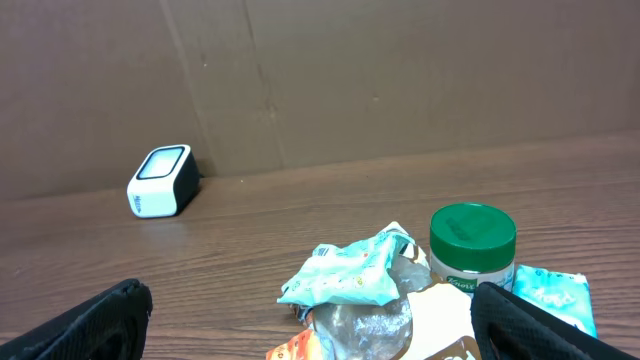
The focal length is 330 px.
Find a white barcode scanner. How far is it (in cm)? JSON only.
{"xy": [163, 180], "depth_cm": 54.0}
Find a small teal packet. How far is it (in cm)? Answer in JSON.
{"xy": [555, 294], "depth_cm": 25.4}
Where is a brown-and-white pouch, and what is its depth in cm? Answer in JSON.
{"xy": [439, 320], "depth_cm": 23.3}
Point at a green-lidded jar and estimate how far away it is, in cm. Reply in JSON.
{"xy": [471, 245], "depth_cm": 24.4}
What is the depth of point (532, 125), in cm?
55.6
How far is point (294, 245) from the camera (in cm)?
42.1
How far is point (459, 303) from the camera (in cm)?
24.1
